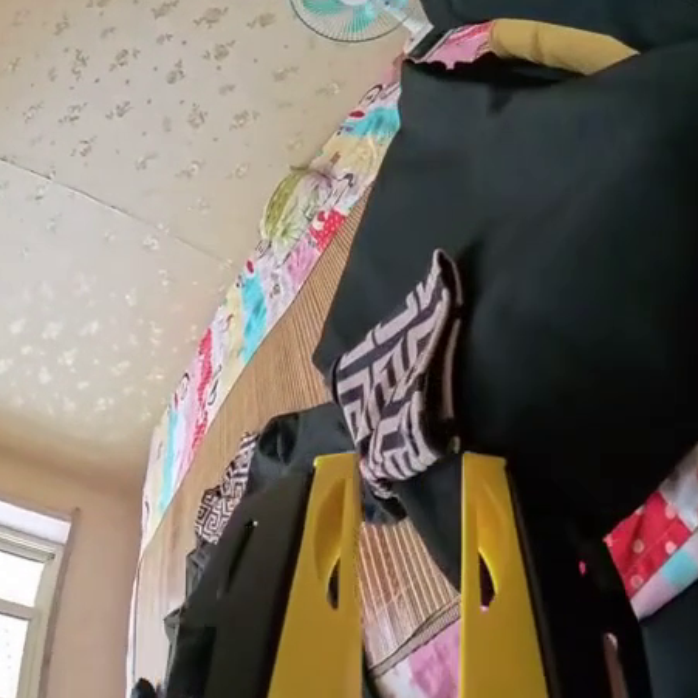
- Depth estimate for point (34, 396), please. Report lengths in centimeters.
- 175.4 centimeters
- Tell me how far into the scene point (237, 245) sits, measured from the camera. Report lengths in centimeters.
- 169.8 centimeters
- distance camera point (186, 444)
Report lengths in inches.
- 52.6 inches
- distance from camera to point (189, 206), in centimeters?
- 159.9 centimeters
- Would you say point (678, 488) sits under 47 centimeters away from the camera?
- yes
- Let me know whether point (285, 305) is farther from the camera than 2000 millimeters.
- no
